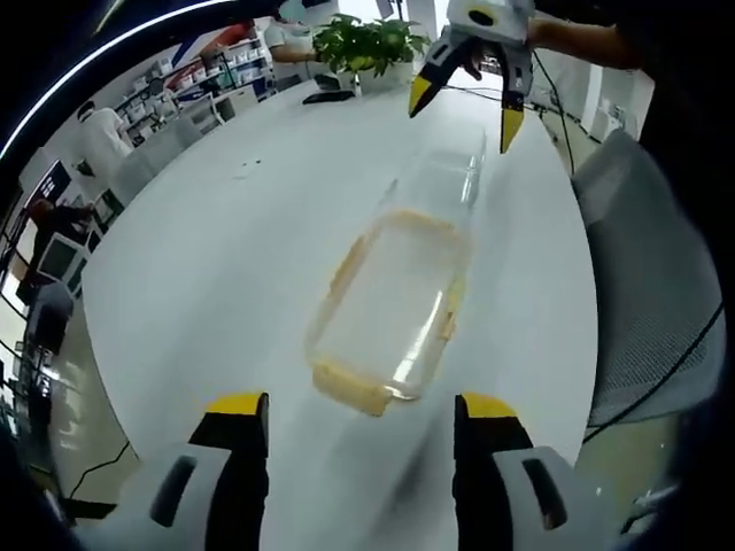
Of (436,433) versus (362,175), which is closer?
(436,433)

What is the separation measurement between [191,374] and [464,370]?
0.261 meters

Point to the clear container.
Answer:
(391, 304)

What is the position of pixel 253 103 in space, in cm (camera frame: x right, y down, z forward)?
(-149.2, -244.4, 236.5)

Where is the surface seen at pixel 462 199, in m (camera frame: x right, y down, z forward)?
(0.126, -0.108, 0.278)

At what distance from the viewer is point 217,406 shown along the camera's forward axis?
81mm

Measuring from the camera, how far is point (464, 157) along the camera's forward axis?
33.5 centimetres

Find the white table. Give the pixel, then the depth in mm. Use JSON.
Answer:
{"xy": [218, 253], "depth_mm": 279}

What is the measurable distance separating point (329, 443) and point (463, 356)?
0.127m

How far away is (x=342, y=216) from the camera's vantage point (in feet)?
0.923

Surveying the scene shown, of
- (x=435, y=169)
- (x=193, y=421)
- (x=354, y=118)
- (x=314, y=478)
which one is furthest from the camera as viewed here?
(x=354, y=118)

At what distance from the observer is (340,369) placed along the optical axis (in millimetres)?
186

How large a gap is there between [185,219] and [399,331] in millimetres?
413

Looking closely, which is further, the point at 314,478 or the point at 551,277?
the point at 551,277

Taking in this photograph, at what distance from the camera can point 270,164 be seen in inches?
15.35

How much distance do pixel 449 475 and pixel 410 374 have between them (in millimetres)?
91

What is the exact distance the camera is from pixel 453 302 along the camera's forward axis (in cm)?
20.6

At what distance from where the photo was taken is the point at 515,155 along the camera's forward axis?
1.114 feet

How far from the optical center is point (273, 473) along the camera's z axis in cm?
14.2
